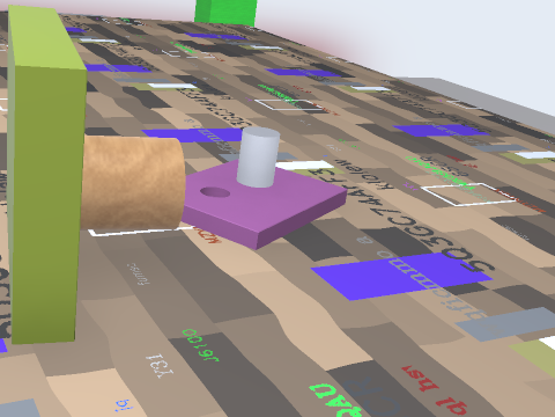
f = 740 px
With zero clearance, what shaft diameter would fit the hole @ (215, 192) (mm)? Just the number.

21

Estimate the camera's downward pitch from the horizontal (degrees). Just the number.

20

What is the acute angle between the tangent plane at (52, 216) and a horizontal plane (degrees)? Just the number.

90

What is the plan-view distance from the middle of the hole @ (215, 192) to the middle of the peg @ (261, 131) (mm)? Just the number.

43

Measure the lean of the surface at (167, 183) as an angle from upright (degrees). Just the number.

20

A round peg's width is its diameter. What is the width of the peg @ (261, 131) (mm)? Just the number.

26

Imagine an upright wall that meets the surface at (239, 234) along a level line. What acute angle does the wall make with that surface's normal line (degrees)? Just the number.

90

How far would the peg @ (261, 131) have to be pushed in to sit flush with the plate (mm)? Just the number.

37

